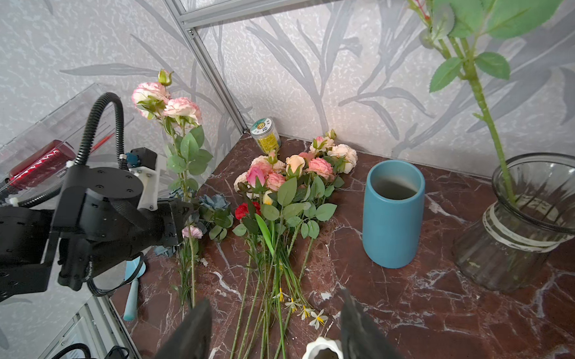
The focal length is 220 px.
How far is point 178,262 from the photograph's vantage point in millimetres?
613

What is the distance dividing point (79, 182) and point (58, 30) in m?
0.505

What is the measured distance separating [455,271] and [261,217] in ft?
1.287

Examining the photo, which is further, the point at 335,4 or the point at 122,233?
the point at 335,4

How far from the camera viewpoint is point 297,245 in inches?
21.09

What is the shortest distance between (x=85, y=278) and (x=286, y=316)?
35.6 centimetres

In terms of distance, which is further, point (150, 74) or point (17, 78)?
point (150, 74)

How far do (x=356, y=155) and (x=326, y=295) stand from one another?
13.15 inches

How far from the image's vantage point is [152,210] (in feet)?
1.056

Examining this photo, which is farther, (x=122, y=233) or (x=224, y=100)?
(x=224, y=100)

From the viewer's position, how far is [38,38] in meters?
0.437

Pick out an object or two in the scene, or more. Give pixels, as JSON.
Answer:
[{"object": "glass vase", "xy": [507, 256]}]

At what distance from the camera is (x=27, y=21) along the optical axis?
0.421 m

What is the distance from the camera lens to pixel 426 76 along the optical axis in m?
0.442

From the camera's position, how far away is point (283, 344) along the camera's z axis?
1.376ft

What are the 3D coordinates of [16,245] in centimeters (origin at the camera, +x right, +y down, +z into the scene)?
(-26.2, 5.9, 19.1)

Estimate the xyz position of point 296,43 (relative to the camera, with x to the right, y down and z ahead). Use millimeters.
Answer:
(19, -305, 532)

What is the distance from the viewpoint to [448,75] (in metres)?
0.224
